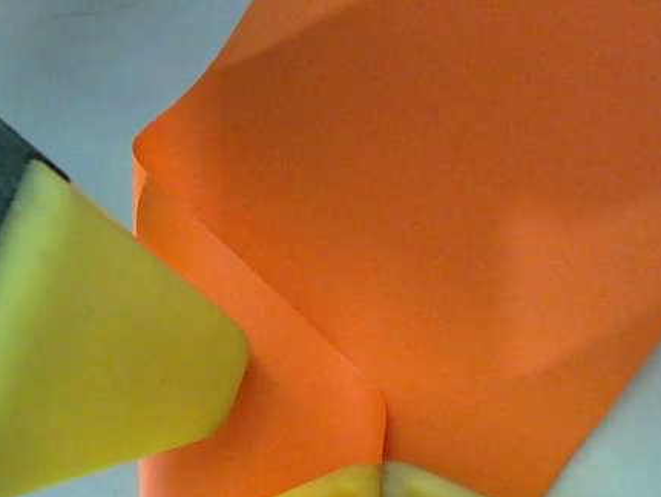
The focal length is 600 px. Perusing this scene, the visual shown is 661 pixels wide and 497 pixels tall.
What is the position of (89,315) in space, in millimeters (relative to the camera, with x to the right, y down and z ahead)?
(-25, 7, 65)

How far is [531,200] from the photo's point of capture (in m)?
0.092

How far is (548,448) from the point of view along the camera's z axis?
0.084 m

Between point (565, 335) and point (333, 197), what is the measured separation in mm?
46

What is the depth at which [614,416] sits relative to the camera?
81 millimetres

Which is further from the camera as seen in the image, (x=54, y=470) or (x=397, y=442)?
(x=397, y=442)

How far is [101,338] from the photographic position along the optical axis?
2.64 inches

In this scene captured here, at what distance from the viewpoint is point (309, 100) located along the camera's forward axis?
11.5cm

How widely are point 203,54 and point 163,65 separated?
1.1cm

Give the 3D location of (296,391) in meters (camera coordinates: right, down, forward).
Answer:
(-0.006, 0.025, 0.104)

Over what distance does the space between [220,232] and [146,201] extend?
0.021 m

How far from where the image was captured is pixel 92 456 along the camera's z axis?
2.73 inches

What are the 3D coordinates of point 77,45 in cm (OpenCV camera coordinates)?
(-5.9, -4.8, 14.9)

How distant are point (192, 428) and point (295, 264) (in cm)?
3.7

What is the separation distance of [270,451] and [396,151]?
5.7 cm

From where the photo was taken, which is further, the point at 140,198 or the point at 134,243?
the point at 140,198

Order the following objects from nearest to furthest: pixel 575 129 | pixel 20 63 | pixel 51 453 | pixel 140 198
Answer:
pixel 51 453 < pixel 575 129 < pixel 140 198 < pixel 20 63

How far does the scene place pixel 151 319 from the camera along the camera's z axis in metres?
0.072

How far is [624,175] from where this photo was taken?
0.284 feet

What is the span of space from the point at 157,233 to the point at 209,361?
51mm

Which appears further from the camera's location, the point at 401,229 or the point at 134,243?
the point at 401,229

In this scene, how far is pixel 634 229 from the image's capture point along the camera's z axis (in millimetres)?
85

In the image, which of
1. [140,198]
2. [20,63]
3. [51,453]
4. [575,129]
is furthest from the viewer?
[20,63]
